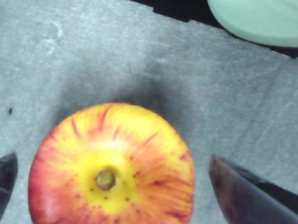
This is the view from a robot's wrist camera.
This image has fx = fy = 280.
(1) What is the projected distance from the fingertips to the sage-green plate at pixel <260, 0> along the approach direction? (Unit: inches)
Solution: 0.6 in
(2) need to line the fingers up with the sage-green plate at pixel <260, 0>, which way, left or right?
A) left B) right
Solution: B) right
